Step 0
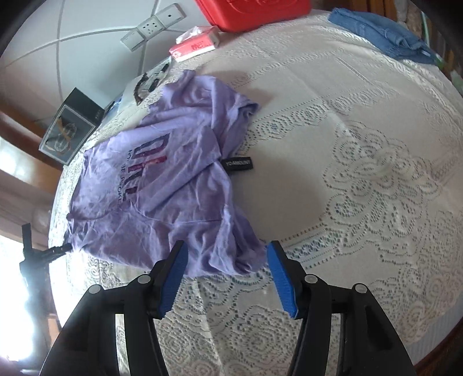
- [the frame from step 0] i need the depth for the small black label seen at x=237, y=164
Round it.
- 19 cm.
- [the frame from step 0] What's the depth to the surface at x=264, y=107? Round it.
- 21 cm.
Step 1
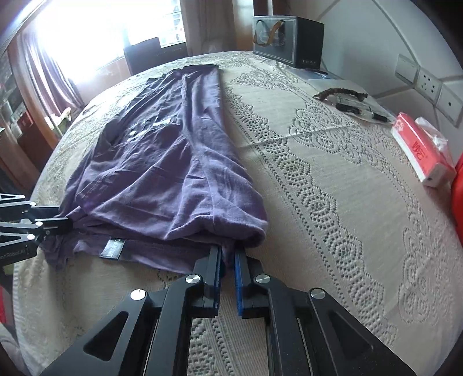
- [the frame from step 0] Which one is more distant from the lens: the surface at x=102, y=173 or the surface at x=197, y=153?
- The surface at x=102, y=173.
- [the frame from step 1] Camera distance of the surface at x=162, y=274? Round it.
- 12 cm.
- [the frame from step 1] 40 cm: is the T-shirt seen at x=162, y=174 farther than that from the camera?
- No.
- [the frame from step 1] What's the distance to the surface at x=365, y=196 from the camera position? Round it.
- 14 cm.
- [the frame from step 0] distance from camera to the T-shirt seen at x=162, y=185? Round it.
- 22 cm.
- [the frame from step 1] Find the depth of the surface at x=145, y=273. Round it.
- 12 cm.
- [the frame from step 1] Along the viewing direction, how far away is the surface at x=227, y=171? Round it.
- 14 cm.
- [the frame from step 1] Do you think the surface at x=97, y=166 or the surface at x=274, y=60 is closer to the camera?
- The surface at x=97, y=166.
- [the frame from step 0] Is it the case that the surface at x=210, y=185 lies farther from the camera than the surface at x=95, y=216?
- No.
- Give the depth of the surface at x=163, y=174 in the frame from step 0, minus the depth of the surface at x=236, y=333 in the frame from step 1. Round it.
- 14 cm.
